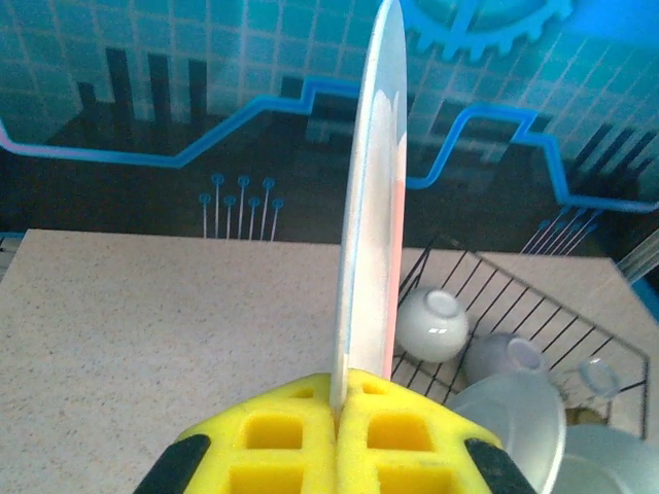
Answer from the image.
The distance from the camera to the spot at pixel (67, 425) comes out to 444 millimeters.
The distance separating the spot at pixel (67, 425) and the spot at pixel (76, 186) is roughly 314 millimeters.
Of the spot at pixel (534, 113) and the spot at pixel (422, 424), the more distant from the viewpoint is the spot at pixel (534, 113).
